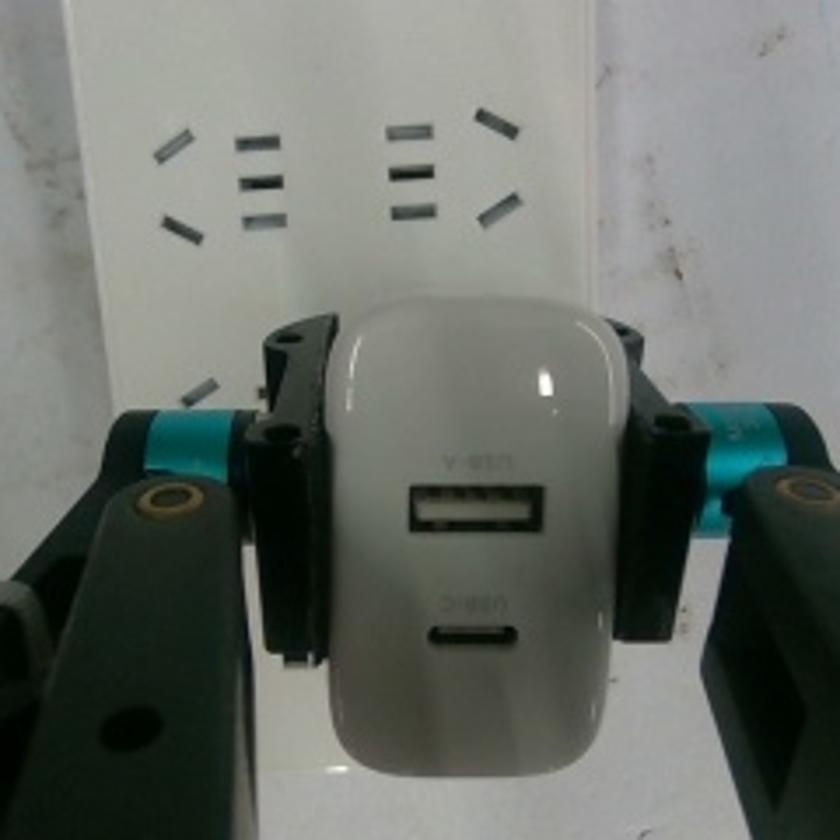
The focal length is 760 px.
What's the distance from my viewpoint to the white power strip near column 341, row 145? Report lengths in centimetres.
Estimated at 12.4 cm.
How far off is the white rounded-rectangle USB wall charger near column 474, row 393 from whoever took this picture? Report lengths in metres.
Close to 0.089 m.
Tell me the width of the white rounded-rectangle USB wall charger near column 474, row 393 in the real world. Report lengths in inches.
Best guess: 1.3 in.
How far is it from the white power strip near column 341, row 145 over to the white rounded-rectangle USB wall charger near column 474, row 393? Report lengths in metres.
0.057 m or so.
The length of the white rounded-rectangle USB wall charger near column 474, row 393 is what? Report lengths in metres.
Estimated 0.060 m.
